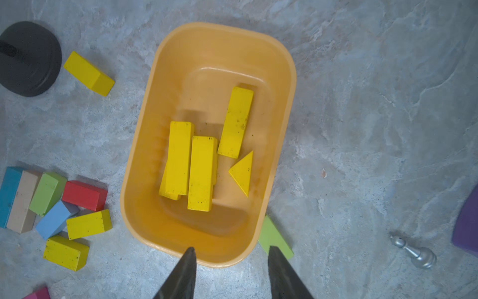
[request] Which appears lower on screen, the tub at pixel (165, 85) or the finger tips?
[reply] the finger tips
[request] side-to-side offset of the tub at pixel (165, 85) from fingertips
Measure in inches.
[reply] left by 3.5
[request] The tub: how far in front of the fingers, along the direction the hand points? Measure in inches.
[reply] 6.8
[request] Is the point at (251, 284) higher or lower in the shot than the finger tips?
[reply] lower
